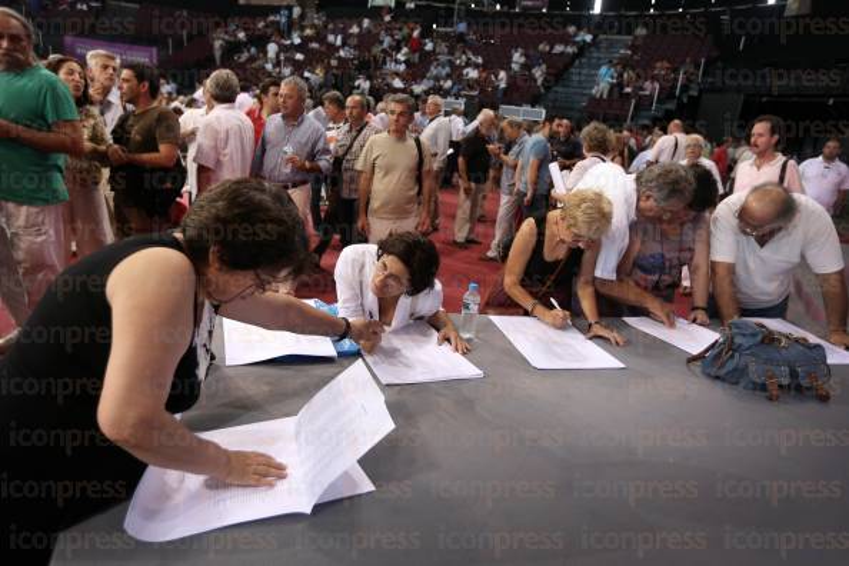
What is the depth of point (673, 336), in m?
1.89
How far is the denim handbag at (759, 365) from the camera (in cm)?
152.0
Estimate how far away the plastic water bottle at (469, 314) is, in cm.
170.4
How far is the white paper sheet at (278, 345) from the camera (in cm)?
145.3
